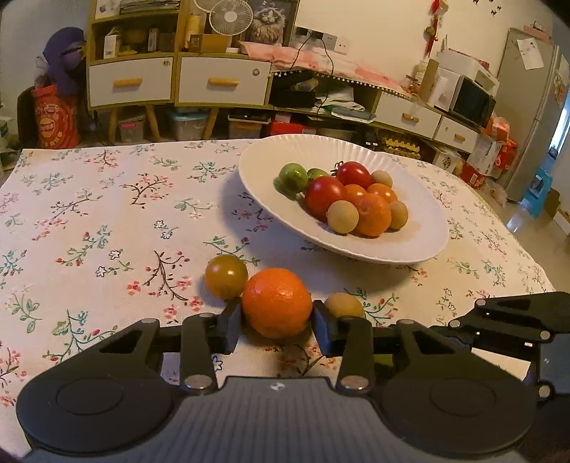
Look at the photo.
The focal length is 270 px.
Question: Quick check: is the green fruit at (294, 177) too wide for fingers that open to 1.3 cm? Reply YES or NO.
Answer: YES

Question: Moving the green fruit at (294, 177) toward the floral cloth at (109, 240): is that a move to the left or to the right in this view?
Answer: Left

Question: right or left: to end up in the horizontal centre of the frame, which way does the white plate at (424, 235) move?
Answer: Left

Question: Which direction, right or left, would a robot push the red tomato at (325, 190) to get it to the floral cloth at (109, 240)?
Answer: Left

